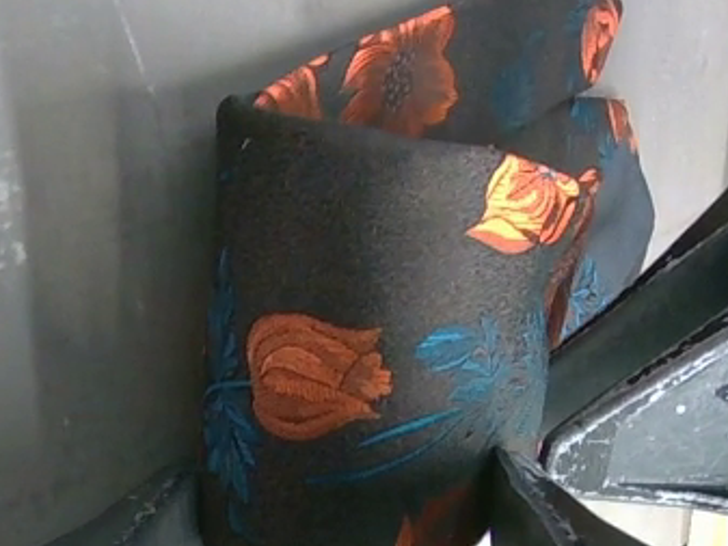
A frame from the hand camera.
1. Kindly provide the distance between point (318, 421) and point (169, 1). [inches] No need to be exact.
3 inches.
2. Could you tell me how far apart point (478, 298) and point (325, 257) really are? [inches] No need to be exact.
1 inch.
3. Give the depth of point (478, 298) relative to the camera. [inches] No need to be exact.
5 inches.
4. Quick one: point (318, 421) or point (726, 370), which is farther out from the camera?
Point (726, 370).
5. the camera and point (288, 462) more than 7 inches apart?
Nope.
6. I'd like the distance from the camera to point (169, 1). [inches] No need to be exact.
5 inches.
7. What's the depth of point (325, 257) in this frame? [inches] No need to be exact.
5 inches.
8. How far away does point (484, 393) sit from the point where this was shot? [inches] No need to be exact.
5 inches.
